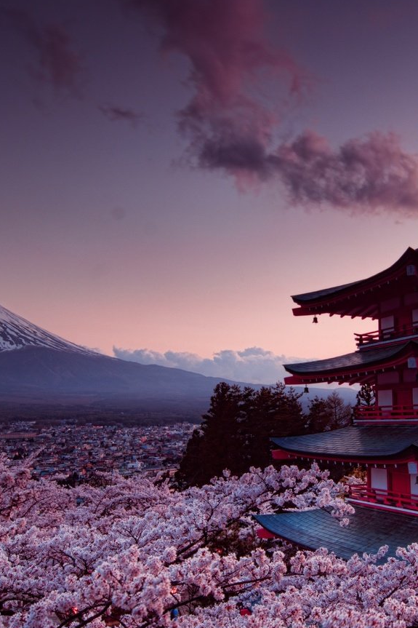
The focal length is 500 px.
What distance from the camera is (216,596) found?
5.92 meters

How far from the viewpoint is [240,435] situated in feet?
110

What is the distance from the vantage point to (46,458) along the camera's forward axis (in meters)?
58.5

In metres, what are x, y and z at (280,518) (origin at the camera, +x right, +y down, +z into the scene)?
(2.07, 5.88, 14.51)

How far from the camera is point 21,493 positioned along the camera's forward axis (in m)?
18.7

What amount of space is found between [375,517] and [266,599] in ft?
25.3

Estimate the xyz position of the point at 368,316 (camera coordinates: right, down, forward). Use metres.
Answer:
(5.17, 0.10, 16.24)

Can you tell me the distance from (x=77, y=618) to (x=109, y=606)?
639 millimetres

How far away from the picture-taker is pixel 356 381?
1478 cm

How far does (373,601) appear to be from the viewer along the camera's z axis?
717cm

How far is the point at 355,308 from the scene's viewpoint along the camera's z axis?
1555 centimetres

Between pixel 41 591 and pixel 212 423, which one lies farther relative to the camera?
pixel 212 423

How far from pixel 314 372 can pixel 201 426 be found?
23481mm

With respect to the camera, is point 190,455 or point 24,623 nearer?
point 24,623

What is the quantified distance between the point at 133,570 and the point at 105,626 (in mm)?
2264

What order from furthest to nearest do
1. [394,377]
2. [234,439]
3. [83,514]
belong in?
[234,439]
[83,514]
[394,377]

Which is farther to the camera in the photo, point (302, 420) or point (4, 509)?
point (302, 420)

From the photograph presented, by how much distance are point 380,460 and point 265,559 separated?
4835 millimetres

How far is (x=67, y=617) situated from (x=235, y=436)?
27859mm

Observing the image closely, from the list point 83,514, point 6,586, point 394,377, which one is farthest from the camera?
point 83,514

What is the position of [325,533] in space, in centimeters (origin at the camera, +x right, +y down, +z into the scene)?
(296, 558, 1280)

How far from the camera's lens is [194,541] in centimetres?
939

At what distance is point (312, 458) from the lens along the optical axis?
543 inches
